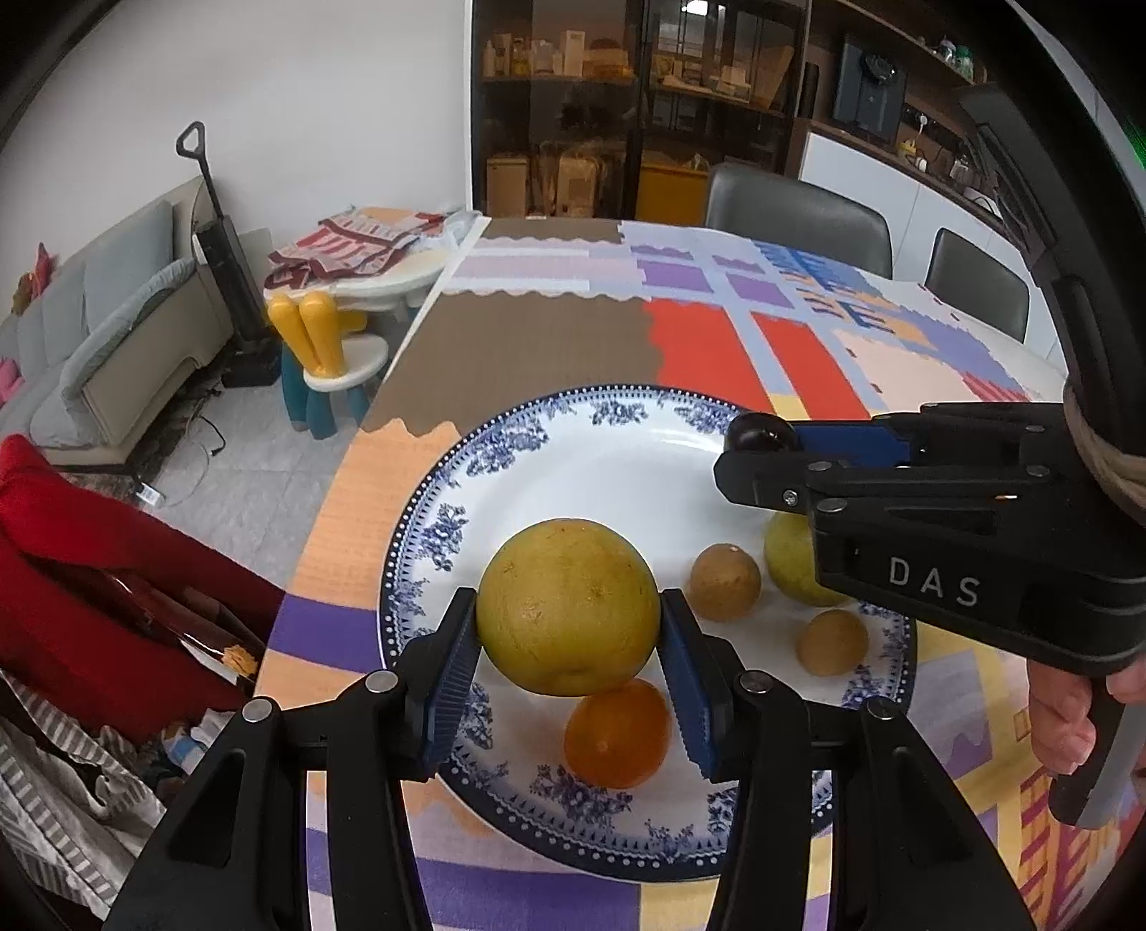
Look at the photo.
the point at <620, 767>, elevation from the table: 2.3 centimeters
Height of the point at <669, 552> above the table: 0.0 centimeters
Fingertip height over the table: 2.5 centimeters
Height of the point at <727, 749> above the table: 6.4 centimeters
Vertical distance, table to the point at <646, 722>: 2.5 centimeters
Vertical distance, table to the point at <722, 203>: 4.0 centimeters
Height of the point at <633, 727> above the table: 2.7 centimeters
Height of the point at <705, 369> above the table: 0.0 centimeters
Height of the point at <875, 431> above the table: 7.0 centimeters
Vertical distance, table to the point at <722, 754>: 6.4 centimeters
